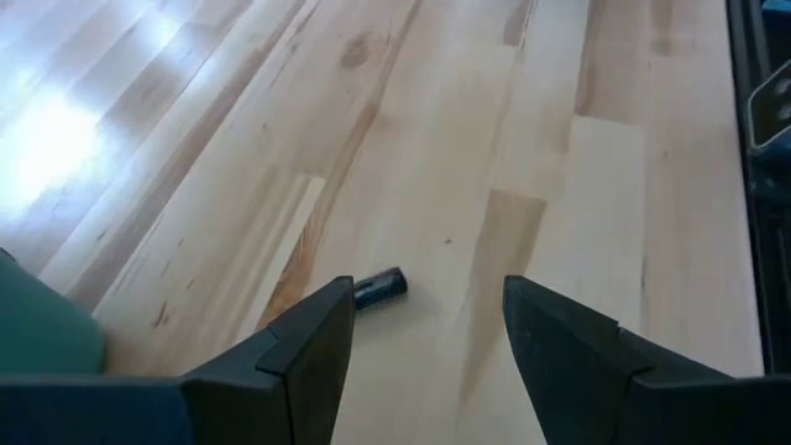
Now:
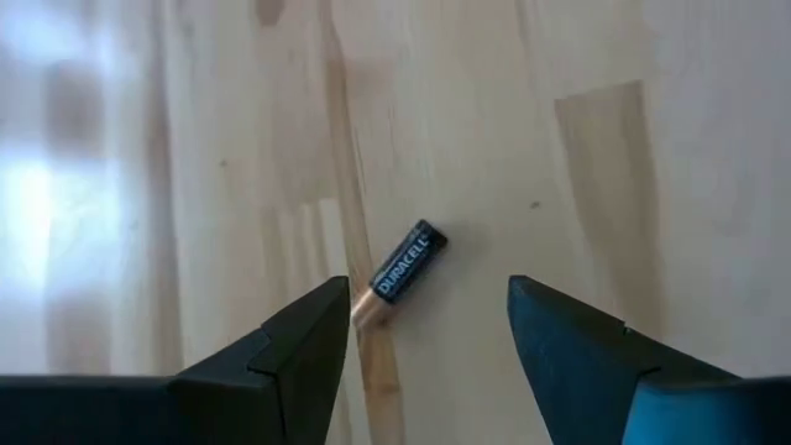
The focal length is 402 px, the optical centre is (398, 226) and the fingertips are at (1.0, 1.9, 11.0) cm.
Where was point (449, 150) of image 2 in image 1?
[412, 187]
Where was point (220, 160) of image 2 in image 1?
[264, 122]
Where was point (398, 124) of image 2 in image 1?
[390, 158]
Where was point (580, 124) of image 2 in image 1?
[499, 211]
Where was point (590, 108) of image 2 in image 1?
[509, 204]
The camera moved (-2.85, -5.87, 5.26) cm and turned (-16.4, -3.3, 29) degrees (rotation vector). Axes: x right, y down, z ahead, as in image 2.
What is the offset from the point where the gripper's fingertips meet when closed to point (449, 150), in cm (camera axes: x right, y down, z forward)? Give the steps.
Match in image 1: (412, 187)
Lens distortion: small
With the camera's turn undone = (412, 187) rotated by (16.4, 3.3, -29) degrees = (384, 61)
Disparity in y = 61 − 150 = -89 px
Pixels from centre = 61 − 226 = -165 px
Depth = (focal length × move down − pixels from centre × move ahead) ÷ disparity = (402 × (-5.87) − (-165) × 5.26) ÷ (-89) = (-2359.74 − (-867.9)) ÷ (-89) = -1491.84 ÷ (-89) = 16.8 cm
Right of the camera = (x − centre x) × depth ÷ focal length = (449 − 398) × 16.8 ÷ 402 = 2.1 cm
Down from the camera = (y − centre y) × depth ÷ focal length = (150 − 226) × 16.8 ÷ 402 = -3.2 cm
Offset = (right, down, depth) − fingertips = (2.1, -3.2, 16.8) − (1.0, 1.9, 11.0) = (1.1, -5.1, 5.8) cm
Would the fingertips close on that exact spot? no
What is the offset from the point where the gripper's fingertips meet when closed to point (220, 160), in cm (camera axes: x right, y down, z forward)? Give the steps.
Match in image 1: (264, 122)
Lens distortion: small
With the camera's turn undone = (264, 122) rotated by (16.4, 3.3, -29) degrees = (212, 78)
Disparity in y = 78 − 160 = -82 px
Pixels from centre = 78 − 226 = -148 px
Depth = (focal length × move down − pixels from centre × move ahead) ÷ disparity = (402 × (-5.87) − (-148) × 5.26) ÷ (-82) = (-2359.74 − (-778.48)) ÷ (-82) = -1581.26 ÷ (-82) = 19.3 cm
Right of the camera = (x − centre x) × depth ÷ focal length = (220 − 398) × 19.3 ÷ 402 = -8.5 cm
Down from the camera = (y − centre y) × depth ÷ focal length = (160 − 226) × 19.3 ÷ 402 = -3.2 cm
Offset = (right, down, depth) − fingertips = (-8.5, -3.2, 19.3) − (1.0, 1.9, 11.0) = (-9.5, -5.1, 8.3) cm
Would the fingertips close on that exact spot? no
